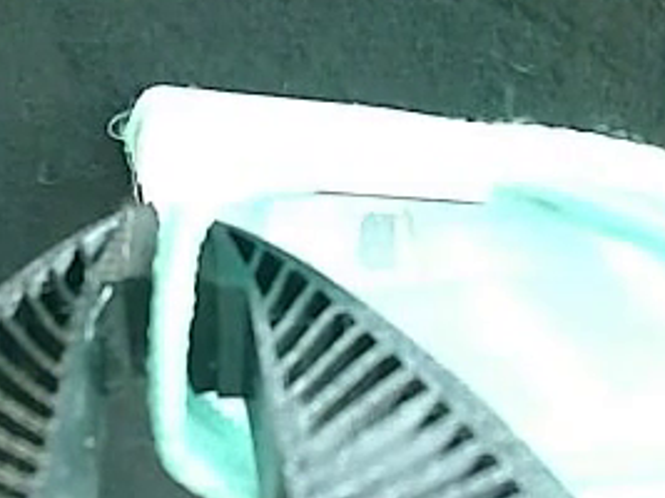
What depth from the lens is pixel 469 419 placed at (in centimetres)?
10.3

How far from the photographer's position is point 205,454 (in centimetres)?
13.4

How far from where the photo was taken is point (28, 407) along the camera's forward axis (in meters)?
0.11

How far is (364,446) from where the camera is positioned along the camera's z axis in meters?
0.10

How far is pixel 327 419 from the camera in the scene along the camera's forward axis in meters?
0.10
